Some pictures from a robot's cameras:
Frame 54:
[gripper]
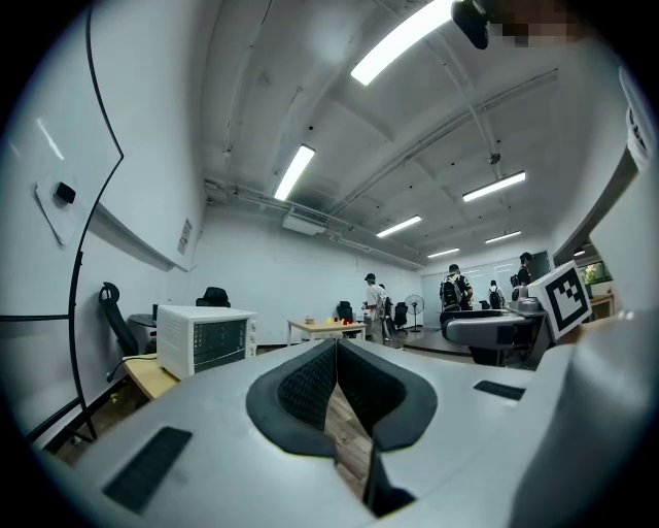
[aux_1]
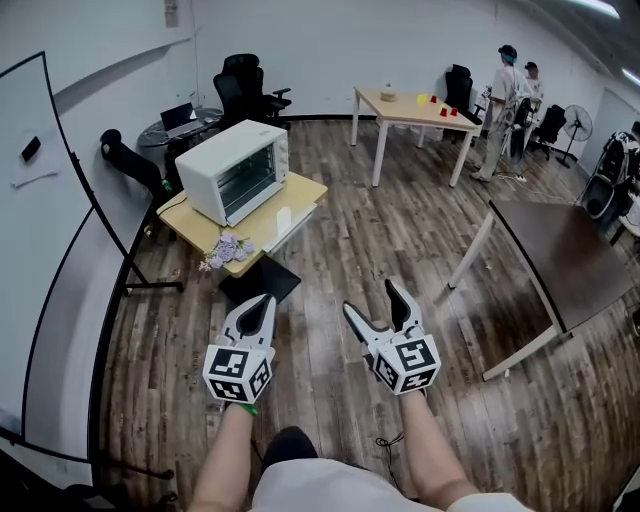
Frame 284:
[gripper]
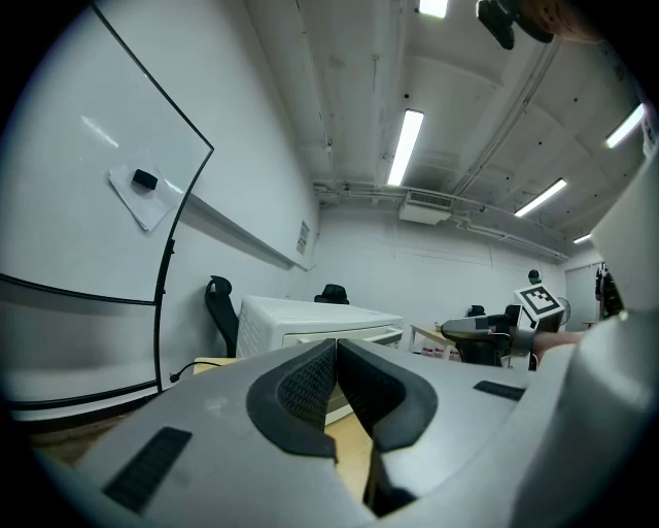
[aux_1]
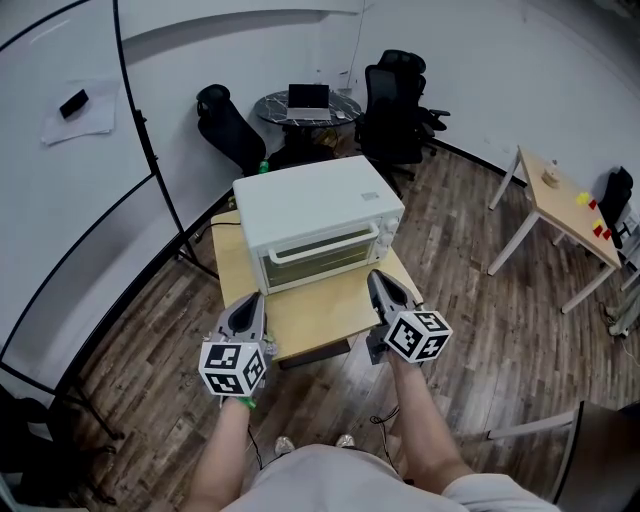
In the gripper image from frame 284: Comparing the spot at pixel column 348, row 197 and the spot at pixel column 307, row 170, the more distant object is the spot at pixel column 348, row 197.
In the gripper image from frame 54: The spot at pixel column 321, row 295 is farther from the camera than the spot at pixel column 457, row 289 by 6ft.
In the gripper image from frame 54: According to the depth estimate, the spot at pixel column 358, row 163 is 8ft from the camera.
